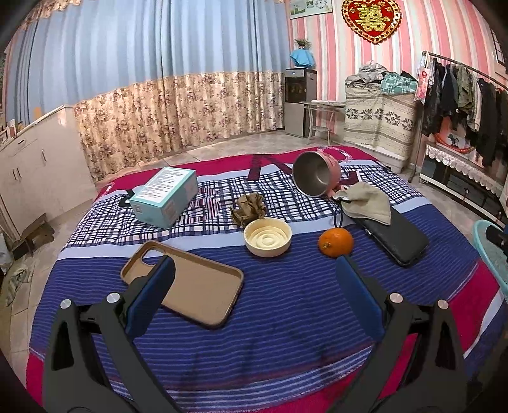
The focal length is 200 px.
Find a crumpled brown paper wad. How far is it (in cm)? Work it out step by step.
Pixel: (248, 208)
Endpoints: (231, 217), (263, 200)
Span in pixels = √((263 − 231)² + (217 − 200)²) = 36 px
Actual span ≈ 5.4 cm
Distance = focal length × actual span ÷ span in pixels = 200 × 5.4 ÷ 36 = 30.0 cm
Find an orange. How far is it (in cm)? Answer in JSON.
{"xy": [336, 241], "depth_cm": 21.8}
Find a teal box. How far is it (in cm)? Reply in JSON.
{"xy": [165, 197], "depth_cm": 26.5}
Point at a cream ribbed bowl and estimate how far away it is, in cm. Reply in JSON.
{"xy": [267, 237], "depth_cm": 25.3}
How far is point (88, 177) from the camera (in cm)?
130.8
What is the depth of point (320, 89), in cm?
236.9
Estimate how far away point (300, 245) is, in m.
0.244
